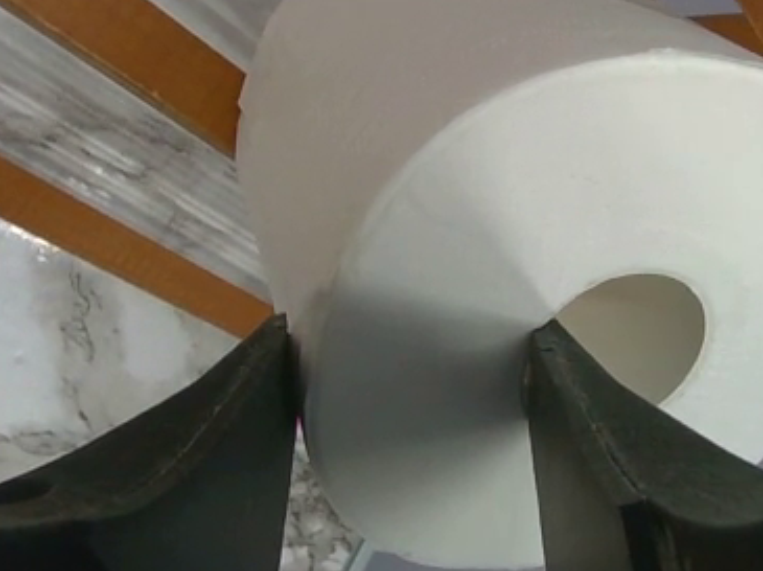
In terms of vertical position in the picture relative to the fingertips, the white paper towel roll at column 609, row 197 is further up.
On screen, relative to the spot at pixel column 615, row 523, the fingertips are higher.
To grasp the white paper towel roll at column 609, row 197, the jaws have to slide right.
